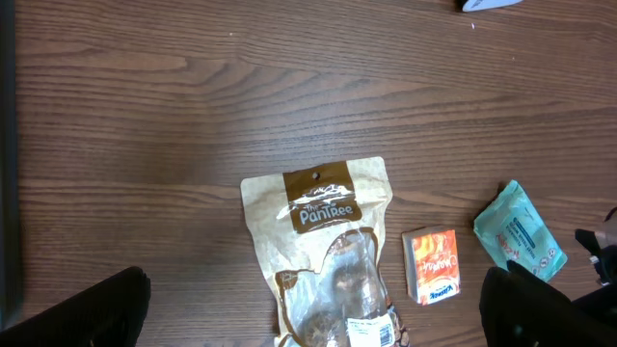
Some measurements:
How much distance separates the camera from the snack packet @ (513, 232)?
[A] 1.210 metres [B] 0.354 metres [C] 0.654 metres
[B]
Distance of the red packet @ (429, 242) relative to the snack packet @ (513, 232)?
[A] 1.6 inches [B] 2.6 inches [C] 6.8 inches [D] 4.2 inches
[D]
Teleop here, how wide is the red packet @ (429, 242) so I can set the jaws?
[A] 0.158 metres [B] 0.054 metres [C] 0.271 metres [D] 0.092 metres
[B]
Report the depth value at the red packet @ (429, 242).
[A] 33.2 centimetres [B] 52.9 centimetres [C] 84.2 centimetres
[A]
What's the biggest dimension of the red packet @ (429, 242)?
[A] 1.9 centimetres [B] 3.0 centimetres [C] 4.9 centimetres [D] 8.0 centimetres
[D]
